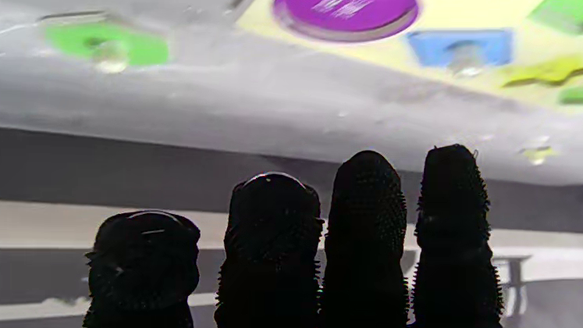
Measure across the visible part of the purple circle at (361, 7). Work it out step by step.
True span ≈ 4.7 cm
Opposite edges: (274, 7), (418, 7)
Span in pixels = 418 − 274 = 144 px
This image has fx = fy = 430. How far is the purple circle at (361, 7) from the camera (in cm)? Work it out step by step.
Distance from the camera = focal length × true span ÷ span in pixels = 430 × 4.7 ÷ 144 = 14.0 cm
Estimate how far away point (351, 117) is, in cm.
31.6
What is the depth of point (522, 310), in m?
0.837
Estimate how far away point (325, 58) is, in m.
0.198
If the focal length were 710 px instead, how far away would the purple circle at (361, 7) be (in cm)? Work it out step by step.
Distance from the camera = focal length × true span ÷ span in pixels = 710 × 4.7 ÷ 144 = 23.2 cm
